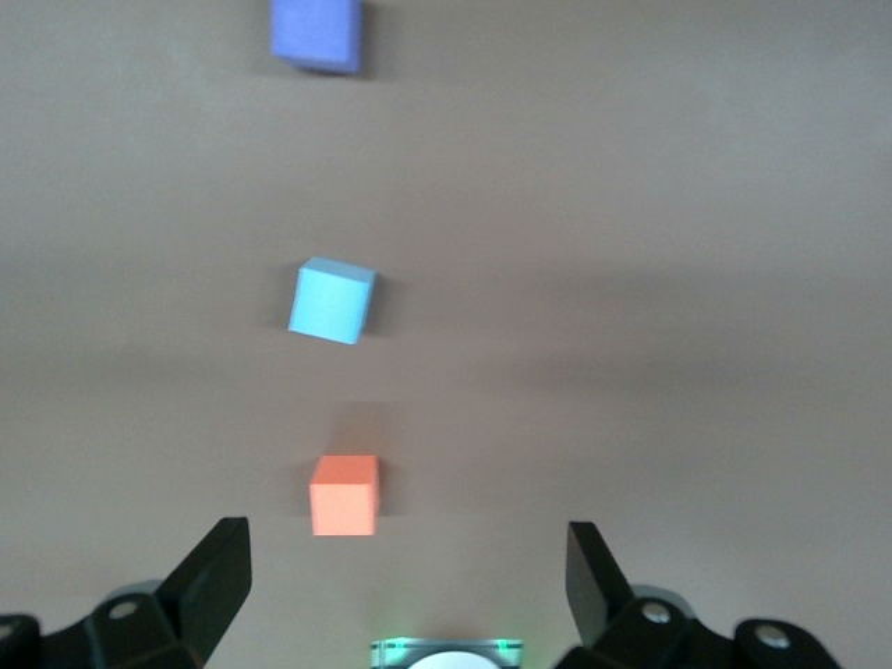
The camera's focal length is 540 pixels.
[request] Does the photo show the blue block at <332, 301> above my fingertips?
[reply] yes
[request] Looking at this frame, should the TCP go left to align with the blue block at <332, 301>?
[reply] yes
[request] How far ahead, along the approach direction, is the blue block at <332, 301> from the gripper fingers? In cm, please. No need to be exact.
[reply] 34 centimetres
